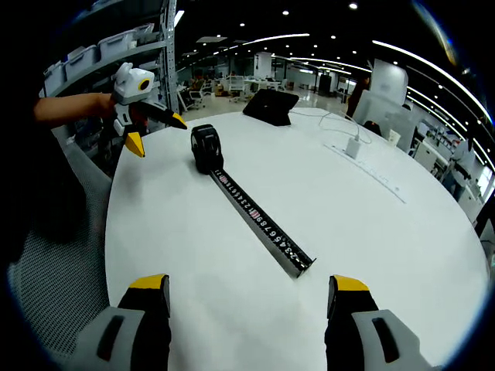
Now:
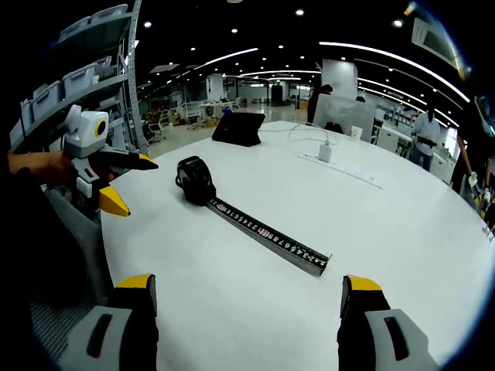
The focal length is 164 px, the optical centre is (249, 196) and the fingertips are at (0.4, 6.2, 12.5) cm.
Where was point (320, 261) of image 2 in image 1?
[302, 262]
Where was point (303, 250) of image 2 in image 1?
[287, 244]
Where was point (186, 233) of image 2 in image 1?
[184, 196]
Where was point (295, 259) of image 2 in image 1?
[276, 251]
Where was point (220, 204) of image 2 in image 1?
[223, 176]
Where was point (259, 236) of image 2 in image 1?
[248, 216]
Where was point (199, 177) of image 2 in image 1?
[207, 145]
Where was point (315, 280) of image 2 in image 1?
[291, 281]
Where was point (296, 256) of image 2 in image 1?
[277, 248]
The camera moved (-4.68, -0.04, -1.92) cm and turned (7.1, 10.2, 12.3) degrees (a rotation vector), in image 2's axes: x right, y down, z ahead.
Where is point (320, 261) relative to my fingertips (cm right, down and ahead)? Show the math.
Match in image 1: (302, 262)
Lens distortion: too large to triangulate
Estimated depth ≈ 18.8 cm
Right of the camera ≈ 9.3 cm
Down from the camera ≈ 8.5 cm
Offset = (right, down, depth) - fingertips = (9.3, 8.5, 18.8) - (0.4, 6.2, 12.5) = (8.9, 2.3, 6.3) cm
Between the fingers? no
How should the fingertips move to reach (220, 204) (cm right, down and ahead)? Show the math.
Match in image 1: (223, 176)
Lens distortion: small
Corrected for the turn = (223, 176) rotated by (-7.1, -10.2, -12.3) degrees = (191, 205)
Shift in x = 191 - 220 = -29 px
Pixels from centre = 191 - 249 = -58 px
Depth = (focal length * move right - pixels from centre * move ahead) / shift = (164 * (-4.68) - (-58) * (-1.92)) / (-29) = (-767.52 - 111.36) / (-29) = -878.88 / (-29) = 30.3 cm
Right of the camera = (x - centre x) * depth / focal length = (220 - 249) * 30.3 / 164 = -5.4 cm
Down from the camera = (y - centre y) * depth / focal length = (204 - 196) * 30.3 / 164 = 1.5 cm
Offset = (right, down, depth) - fingertips = (-5.4, 1.5, 30.3) - (0.4, 6.2, 12.5) = (-5.8, -4.7, 17.8) cm
Between the fingers? no
